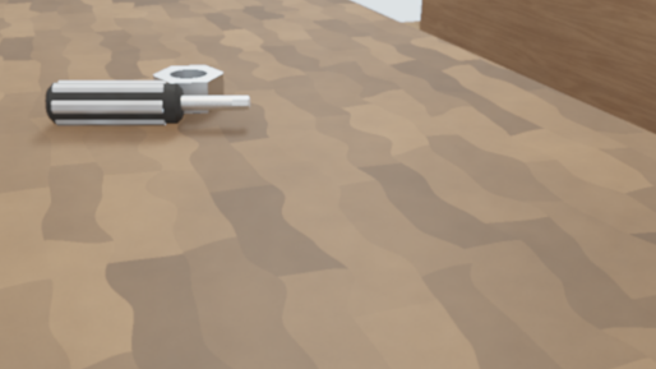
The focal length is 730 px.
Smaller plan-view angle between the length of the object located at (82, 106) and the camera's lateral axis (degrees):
3 deg
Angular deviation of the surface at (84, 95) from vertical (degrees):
36 deg
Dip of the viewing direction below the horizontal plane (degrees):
24 deg
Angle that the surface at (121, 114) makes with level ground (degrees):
69 deg
